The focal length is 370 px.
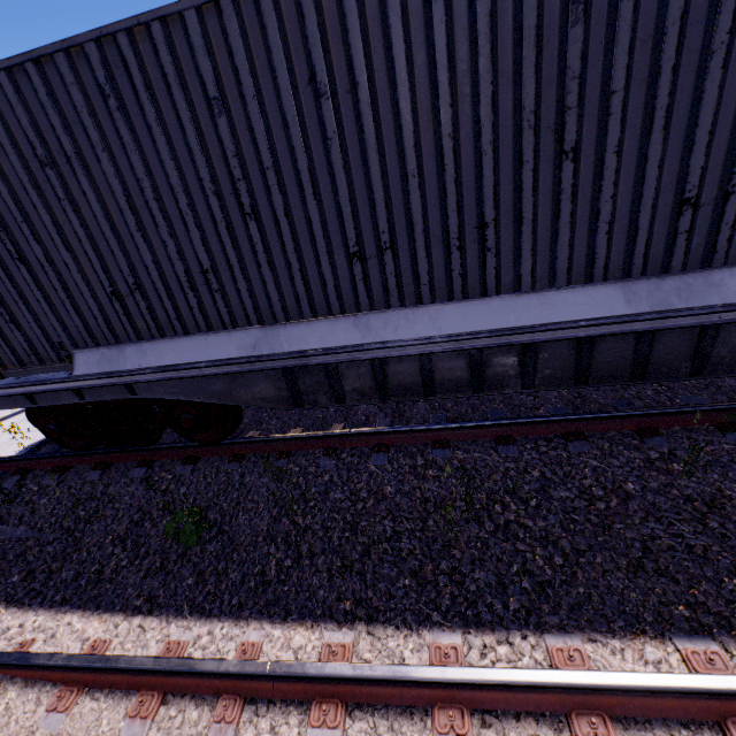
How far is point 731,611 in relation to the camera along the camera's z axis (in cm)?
232

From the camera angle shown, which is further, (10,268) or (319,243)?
(10,268)

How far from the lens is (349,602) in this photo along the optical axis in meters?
2.80

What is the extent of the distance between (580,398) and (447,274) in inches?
102

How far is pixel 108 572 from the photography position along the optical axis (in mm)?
3471

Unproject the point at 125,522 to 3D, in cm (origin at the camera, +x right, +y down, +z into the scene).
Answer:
(-273, 175, 415)

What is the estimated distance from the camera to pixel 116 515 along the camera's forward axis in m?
4.27

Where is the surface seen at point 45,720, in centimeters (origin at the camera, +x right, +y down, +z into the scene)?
(-213, 233, 244)

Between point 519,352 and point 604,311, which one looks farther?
point 519,352

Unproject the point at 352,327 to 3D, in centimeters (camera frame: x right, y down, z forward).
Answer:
(-14, -38, 341)

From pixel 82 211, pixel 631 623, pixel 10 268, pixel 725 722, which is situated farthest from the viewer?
pixel 10 268

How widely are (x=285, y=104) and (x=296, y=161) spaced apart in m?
0.38

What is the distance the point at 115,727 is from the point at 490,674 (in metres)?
2.38

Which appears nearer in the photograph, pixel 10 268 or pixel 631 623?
pixel 631 623

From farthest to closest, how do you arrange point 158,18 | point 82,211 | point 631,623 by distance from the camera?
1. point 82,211
2. point 158,18
3. point 631,623

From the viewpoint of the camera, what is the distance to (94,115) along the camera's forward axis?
2965 millimetres

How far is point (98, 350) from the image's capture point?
3.98 metres

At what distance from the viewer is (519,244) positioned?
9.78 feet

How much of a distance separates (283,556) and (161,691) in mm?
1171

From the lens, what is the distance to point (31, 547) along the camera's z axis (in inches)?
156

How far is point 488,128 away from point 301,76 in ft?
4.60

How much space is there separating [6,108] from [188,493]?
154 inches

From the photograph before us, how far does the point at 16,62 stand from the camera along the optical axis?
2838mm
